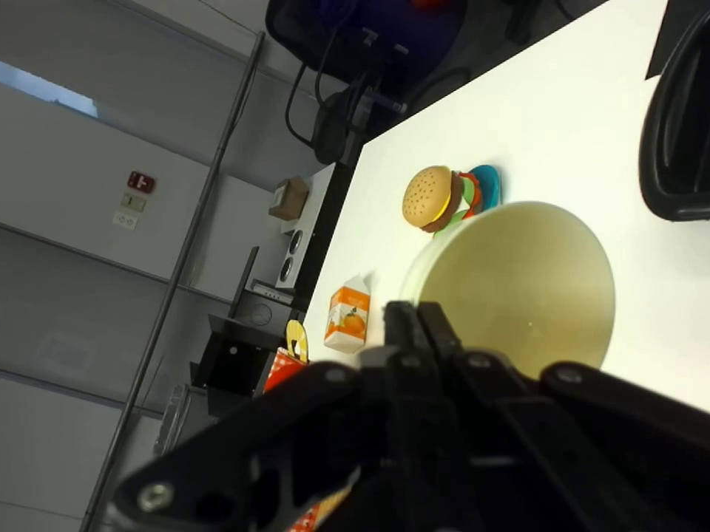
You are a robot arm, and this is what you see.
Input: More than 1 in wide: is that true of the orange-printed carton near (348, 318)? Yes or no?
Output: yes
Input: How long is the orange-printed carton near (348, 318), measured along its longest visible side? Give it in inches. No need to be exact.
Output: That's around 4 in.
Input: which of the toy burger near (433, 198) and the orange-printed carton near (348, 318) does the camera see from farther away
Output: The orange-printed carton is further.
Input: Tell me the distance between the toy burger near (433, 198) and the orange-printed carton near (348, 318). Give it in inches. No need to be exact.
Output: Just about 9 in.
